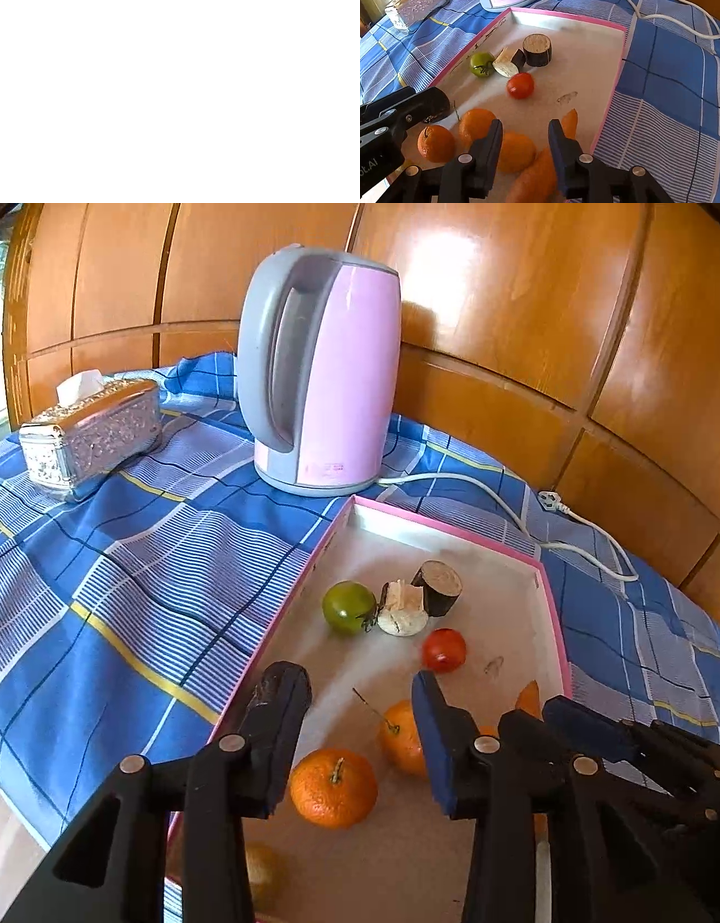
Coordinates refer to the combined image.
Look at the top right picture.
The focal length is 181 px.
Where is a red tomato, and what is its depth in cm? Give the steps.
Location: (520, 86)
Opposite edges: (506, 86), (534, 86)
Span in the image = 534 - 506 = 28 px
True span ~ 2.9 cm
Depth = focal length * true span / span in the image = 181 * 2.9 / 28 = 18.7 cm
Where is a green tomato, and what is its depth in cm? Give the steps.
Location: (480, 63)
Opposite edges: (482, 52), (482, 77)
Span in the image = 77 - 52 = 25 px
True span ~ 3.1 cm
Depth = focal length * true span / span in the image = 181 * 3.1 / 25 = 22.4 cm
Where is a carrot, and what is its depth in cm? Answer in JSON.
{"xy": [533, 184], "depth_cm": 11.1}
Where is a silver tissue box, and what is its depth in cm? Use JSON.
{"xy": [417, 3], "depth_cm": 38.5}
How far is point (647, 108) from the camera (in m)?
0.157
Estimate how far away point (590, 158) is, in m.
0.077
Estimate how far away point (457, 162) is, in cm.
7.1
